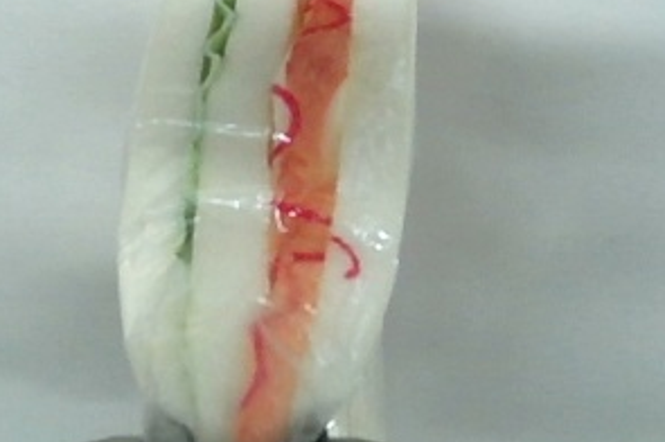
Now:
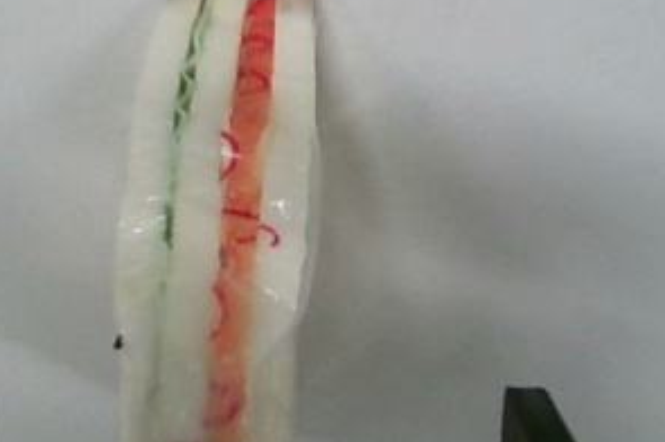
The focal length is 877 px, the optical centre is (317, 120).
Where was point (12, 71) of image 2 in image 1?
[48, 152]
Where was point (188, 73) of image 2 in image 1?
moved
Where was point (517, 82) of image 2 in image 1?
[600, 59]
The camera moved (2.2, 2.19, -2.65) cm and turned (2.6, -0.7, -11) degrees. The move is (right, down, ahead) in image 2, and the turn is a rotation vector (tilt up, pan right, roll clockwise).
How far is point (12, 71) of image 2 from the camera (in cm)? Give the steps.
Match in image 1: (48, 152)
Lens distortion: small
Without the rotation = (48, 152) rotated by (-2.6, 0.7, 11) degrees = (54, 141)
Disparity in y = 141 - 71 = 70 px
Pixels from centre = 141 - 120 = 21 px
Depth = (focal length · move down - pixels from centre · move ahead) / disparity = (877 · 2.19 - 21 · (-2.65)) / 70 = (1920.63 - (-55.65)) / 70 = 1976.28 / 70 = 28.2 cm
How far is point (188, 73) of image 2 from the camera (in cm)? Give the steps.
Match in image 1: it moved, so can't triangulate
Depth by eye ≈ 24.5 cm
